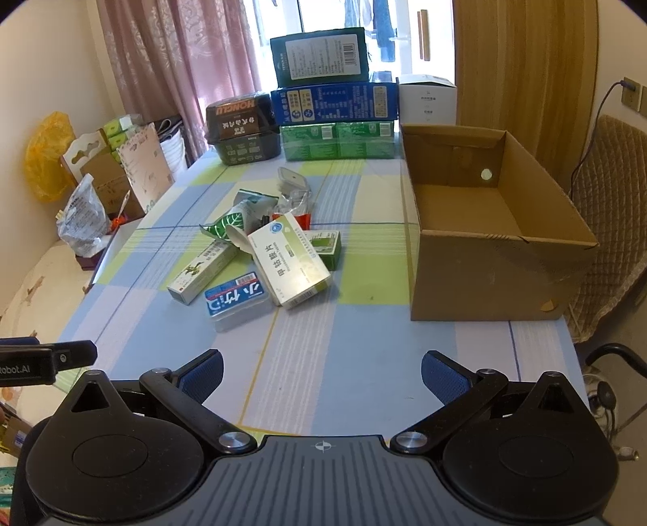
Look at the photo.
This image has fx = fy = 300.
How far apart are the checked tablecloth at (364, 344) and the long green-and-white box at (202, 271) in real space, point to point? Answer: 25.2 cm.
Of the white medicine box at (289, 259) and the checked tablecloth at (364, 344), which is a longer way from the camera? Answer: The white medicine box.
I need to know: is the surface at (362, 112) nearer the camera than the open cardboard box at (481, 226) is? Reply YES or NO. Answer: NO.
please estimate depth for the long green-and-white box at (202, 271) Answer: 41.9 cm.
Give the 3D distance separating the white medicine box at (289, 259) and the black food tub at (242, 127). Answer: 45.0 cm.
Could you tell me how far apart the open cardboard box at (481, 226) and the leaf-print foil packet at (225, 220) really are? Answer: 41.4 cm.
